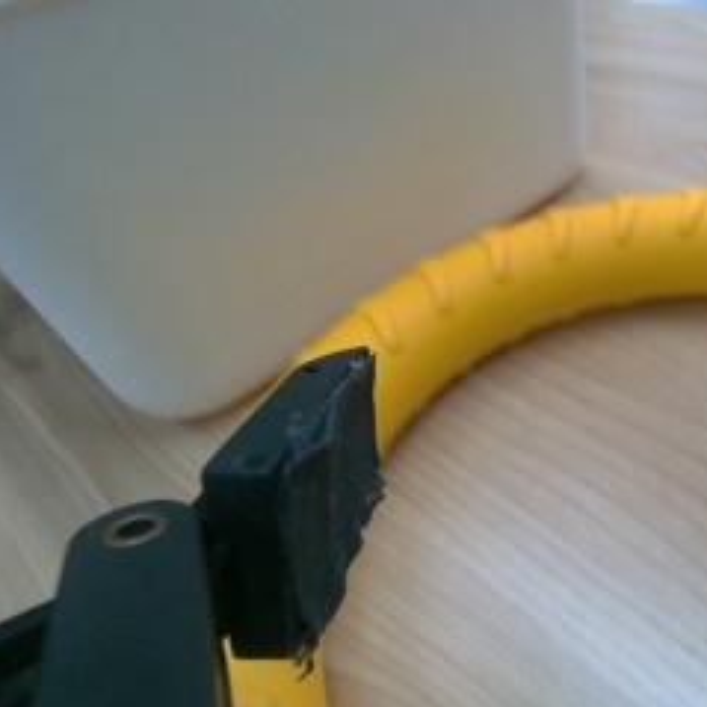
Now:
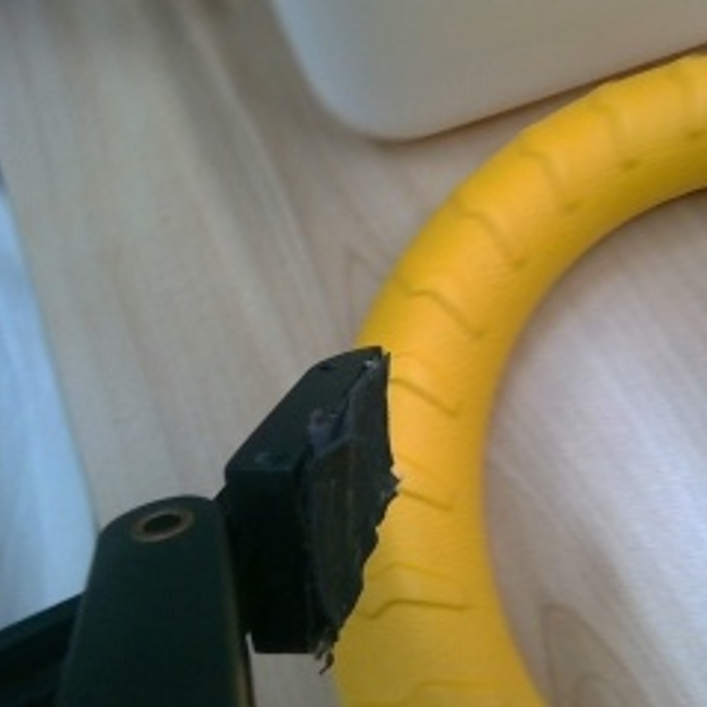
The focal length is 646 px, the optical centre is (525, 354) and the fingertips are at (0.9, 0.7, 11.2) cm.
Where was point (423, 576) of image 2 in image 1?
out of view
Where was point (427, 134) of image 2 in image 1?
[228, 402]
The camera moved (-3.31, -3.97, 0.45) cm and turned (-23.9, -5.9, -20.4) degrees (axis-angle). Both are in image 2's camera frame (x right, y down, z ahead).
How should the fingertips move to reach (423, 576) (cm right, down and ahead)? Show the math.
In image 1: out of view, so can't triangulate
Estimated depth ≈ 14.3 cm
Right of the camera = (x - centre x) * depth / focal length = (423 - 525) * 14.3 / 646 = -2.3 cm
Down from the camera = (y - centre y) * depth / focal length = (576 - 354) * 14.3 / 646 = 4.9 cm
Offset = (right, down, depth) - fingertips = (-2.3, 4.9, 14.3) - (0.9, 0.7, 11.2) = (-3.2, 4.2, 3.1) cm
Is that point where the fingertips would close? no
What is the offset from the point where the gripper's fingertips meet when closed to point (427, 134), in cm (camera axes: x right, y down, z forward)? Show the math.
In image 1: (228, 402)
Lens distortion: small
Corrected for the turn = (228, 402) rotated by (23.9, 5.9, 20.4) degrees = (333, 29)
Disparity in y = 29 - 134 = -105 px
Pixels from centre = 29 - 354 = -325 px
Depth = (focal length * move down - pixels from centre * move ahead) / disparity = (646 * (-3.97) - (-325) * 0.45) / (-105) = (-2564.62 - (-146.25)) / (-105) = -2418.37 / (-105) = 23.0 cm
Right of the camera = (x - centre x) * depth / focal length = (427 - 525) * 23.0 / 646 = -3.5 cm
Down from the camera = (y - centre y) * depth / focal length = (134 - 354) * 23.0 / 646 = -7.8 cm
Offset = (right, down, depth) - fingertips = (-3.5, -7.8, 23.0) - (0.9, 0.7, 11.2) = (-4.4, -8.5, 11.8) cm
Is that point where the fingertips would close? no
